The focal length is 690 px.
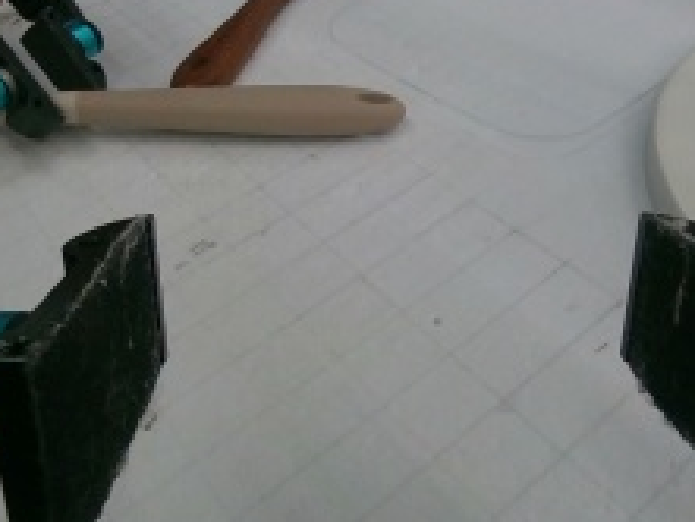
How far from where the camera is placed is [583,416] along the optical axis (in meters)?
0.17

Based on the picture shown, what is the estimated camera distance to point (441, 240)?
0.22 meters

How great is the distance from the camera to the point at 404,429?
0.18 metres

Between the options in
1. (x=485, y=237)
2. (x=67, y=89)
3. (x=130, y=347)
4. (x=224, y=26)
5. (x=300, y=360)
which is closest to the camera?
(x=130, y=347)

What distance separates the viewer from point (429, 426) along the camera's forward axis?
177mm

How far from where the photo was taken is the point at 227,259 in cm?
22.5

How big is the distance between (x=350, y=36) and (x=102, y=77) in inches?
4.43

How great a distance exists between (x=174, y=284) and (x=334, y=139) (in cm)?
8.5

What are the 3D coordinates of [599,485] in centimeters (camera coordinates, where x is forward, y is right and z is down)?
(16.2, 5.8, 5.2)

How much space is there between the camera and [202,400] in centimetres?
18.9

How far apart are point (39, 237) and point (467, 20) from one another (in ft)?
0.68

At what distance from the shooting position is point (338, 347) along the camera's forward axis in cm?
19.7

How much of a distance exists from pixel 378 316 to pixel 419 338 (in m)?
0.01

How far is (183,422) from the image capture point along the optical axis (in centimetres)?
18.5

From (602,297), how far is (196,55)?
0.19 metres

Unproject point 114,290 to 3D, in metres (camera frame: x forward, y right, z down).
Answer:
(0.087, -0.030, 0.004)

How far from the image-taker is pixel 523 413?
17.7 cm

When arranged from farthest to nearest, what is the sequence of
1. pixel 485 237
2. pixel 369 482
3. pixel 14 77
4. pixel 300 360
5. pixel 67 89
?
pixel 67 89
pixel 14 77
pixel 485 237
pixel 300 360
pixel 369 482

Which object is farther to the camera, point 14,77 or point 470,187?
point 14,77

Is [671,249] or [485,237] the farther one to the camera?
[485,237]

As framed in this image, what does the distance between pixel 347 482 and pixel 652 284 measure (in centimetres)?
9.8

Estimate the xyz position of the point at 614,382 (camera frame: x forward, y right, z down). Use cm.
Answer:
(18.0, 6.9, 3.1)

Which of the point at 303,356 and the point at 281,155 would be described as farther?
the point at 281,155
